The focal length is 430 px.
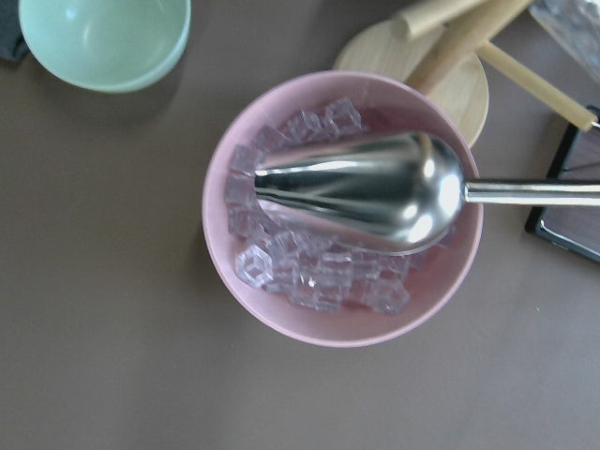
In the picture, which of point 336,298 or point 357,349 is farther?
point 357,349

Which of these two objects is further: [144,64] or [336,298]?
[144,64]

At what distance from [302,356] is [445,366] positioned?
134 millimetres

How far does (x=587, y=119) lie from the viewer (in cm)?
32.0

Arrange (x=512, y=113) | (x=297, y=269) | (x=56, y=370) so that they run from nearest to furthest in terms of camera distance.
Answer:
1. (x=297, y=269)
2. (x=56, y=370)
3. (x=512, y=113)

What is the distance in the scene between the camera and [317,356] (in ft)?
1.31

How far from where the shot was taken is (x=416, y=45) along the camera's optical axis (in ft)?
1.35

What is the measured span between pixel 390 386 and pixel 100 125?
14.14 inches

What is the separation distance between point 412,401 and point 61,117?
415 mm

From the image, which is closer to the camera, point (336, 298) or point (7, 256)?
point (336, 298)

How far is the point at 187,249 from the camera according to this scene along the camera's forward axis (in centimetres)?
39.7

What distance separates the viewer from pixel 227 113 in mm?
403

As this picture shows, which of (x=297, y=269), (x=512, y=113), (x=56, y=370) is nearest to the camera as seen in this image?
(x=297, y=269)

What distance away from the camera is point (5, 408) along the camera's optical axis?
384 millimetres

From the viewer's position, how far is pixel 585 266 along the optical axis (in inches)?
16.25

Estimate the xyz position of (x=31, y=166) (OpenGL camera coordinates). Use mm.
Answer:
(-245, 52, -393)

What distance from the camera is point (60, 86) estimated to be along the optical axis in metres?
0.40

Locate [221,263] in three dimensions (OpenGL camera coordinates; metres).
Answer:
(-0.056, -0.028, -0.303)

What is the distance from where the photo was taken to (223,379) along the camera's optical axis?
0.39 meters

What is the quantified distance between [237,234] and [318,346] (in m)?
0.14

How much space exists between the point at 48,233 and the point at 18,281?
0.05 meters

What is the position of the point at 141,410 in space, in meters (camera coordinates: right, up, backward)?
(-0.144, -0.168, -0.389)

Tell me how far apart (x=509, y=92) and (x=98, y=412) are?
48.4 cm
